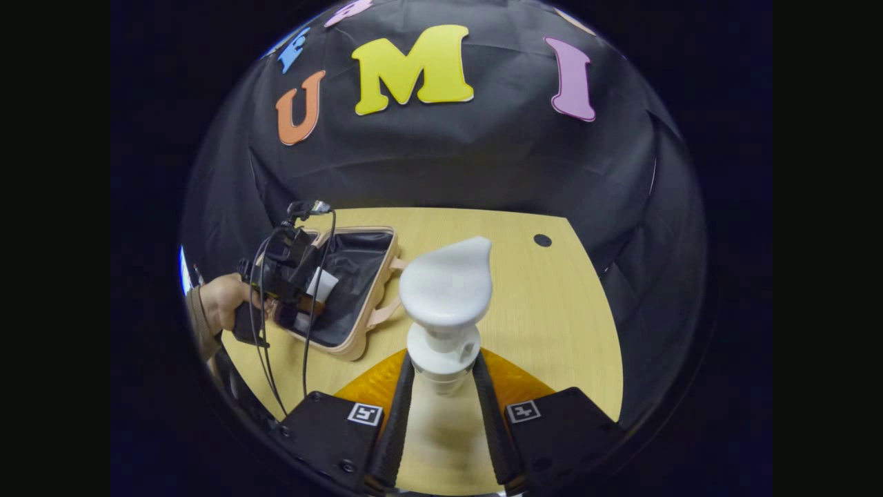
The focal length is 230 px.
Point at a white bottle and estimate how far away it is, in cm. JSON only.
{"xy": [445, 288], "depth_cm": 8.5}
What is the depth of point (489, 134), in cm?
53.5
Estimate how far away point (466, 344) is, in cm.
11.6
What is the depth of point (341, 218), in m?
0.762
